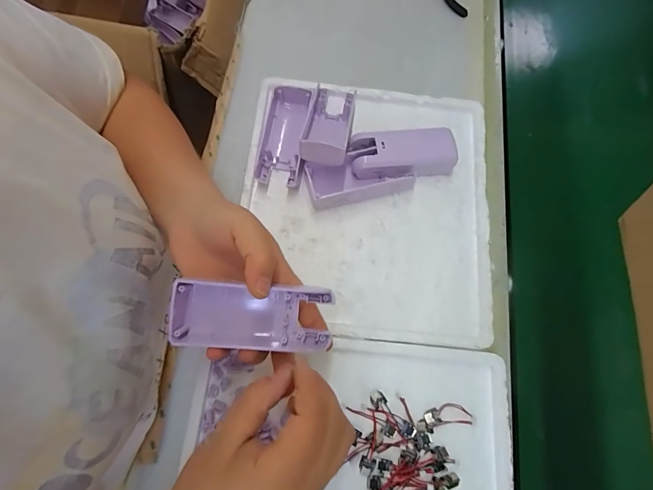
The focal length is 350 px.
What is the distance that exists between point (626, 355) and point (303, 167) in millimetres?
376

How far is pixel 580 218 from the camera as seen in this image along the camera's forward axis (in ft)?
1.394

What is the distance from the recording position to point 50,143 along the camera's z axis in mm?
223

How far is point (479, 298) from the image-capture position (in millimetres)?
338

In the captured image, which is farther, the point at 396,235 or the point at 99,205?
the point at 396,235

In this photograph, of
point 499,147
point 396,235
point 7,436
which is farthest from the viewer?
point 499,147

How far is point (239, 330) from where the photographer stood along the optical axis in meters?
0.256

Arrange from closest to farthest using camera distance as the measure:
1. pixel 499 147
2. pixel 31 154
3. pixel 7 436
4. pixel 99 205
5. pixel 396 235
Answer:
pixel 7 436, pixel 31 154, pixel 99 205, pixel 396 235, pixel 499 147

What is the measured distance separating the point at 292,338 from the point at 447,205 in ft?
0.721

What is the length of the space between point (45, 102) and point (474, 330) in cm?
37.9

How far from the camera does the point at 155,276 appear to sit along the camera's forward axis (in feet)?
0.920

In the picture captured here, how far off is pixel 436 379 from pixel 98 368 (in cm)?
26.5

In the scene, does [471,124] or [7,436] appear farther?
[471,124]

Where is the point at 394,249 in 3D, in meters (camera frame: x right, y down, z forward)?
(0.069, 0.005, 0.355)

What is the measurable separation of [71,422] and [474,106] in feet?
1.466

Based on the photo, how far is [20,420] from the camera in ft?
0.587

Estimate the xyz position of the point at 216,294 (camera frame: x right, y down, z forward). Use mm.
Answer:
(-81, 36, 259)

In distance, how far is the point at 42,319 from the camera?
197 mm

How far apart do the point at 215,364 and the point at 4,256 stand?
0.173 m

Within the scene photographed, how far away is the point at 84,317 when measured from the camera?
214mm

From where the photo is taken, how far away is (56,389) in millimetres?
192

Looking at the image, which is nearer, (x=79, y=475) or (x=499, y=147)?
(x=79, y=475)

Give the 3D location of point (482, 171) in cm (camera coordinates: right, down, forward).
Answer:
(16.7, -7.9, 37.7)
